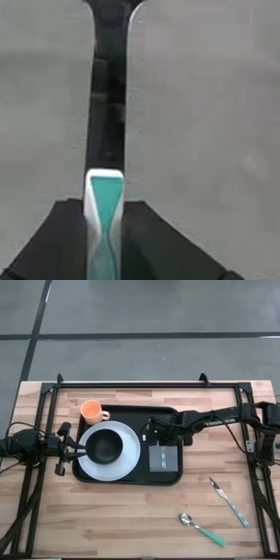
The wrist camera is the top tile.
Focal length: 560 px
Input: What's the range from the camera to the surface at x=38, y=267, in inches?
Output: Approximately 3.0 in.
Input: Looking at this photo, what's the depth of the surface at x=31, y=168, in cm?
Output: 14.3 cm, roughly.
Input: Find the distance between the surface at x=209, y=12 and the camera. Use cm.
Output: It's 13.2 cm away.
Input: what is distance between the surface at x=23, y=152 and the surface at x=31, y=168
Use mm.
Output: It comes to 5 mm.
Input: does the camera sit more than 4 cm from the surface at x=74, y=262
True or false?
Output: true
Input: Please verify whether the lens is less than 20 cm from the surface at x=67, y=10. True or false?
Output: true
